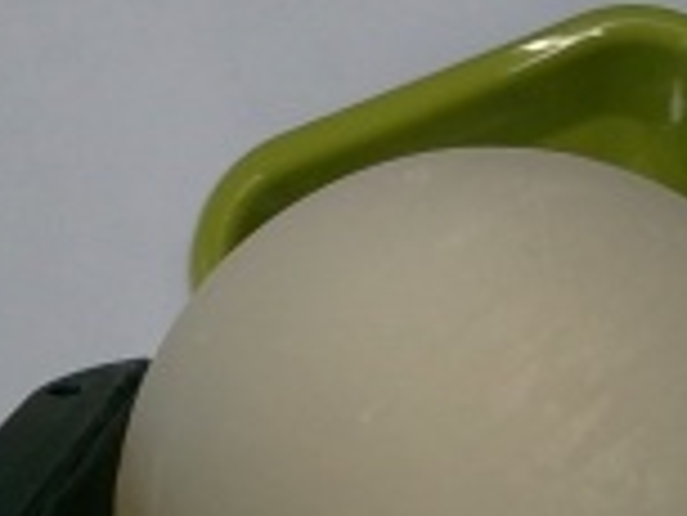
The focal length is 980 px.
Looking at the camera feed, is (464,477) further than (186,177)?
No

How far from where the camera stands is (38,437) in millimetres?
80

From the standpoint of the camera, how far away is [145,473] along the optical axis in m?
0.076

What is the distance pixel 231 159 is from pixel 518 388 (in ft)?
0.435

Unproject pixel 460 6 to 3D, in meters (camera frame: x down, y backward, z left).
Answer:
(-0.050, -0.199, -0.024)

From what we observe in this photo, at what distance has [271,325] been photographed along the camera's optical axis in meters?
0.075

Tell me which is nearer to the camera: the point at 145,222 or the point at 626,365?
the point at 626,365

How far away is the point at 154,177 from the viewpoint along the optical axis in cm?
19.4

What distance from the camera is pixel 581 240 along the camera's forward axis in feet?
0.243

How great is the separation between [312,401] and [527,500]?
17 millimetres

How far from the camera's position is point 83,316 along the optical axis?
18.7 cm

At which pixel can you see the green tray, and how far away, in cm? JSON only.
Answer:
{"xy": [684, 100], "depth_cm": 15.9}

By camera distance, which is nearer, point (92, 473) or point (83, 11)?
point (92, 473)

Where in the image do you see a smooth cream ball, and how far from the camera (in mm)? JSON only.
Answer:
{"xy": [505, 504], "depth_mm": 66}

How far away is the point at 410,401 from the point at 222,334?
0.056 ft

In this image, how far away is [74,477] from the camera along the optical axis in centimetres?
7.4

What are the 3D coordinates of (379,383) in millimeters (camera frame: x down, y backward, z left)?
(9, -70, -3)

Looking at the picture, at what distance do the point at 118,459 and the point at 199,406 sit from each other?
11 millimetres

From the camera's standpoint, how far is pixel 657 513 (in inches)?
2.61
